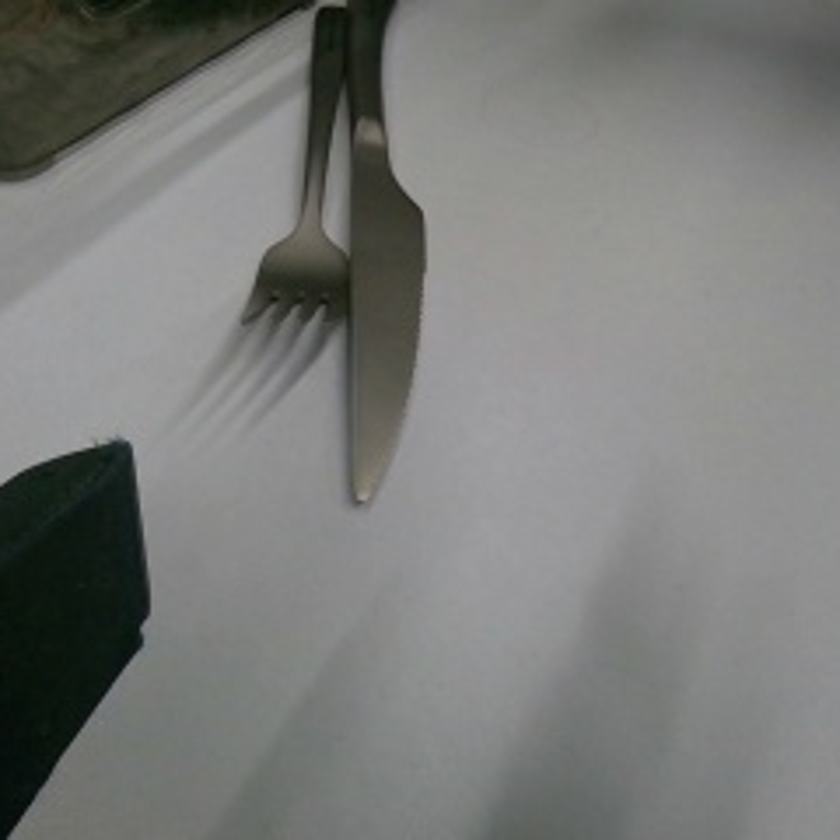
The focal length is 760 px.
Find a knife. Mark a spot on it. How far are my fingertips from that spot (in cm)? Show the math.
Where the fingertips would meet: pixel (513, 464), depth ≈ 11.2 cm
Knife: pixel (383, 264), depth ≈ 19.4 cm
Ahead = object depth − fingertip depth = 19.4 − 11.2 = 8.2 cm
Right of the fingertips ≈ -2.6 cm
Down from the fingertips ≈ -4.6 cm
Distance = √(ahead² + right² + down²) = √(8.2² + (-2.6)² + (-4.6)²) = 9.8 cm
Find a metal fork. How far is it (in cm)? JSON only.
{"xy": [306, 225], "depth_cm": 20.2}
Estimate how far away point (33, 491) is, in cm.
7.7
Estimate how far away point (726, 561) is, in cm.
15.5
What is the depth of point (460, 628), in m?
0.140
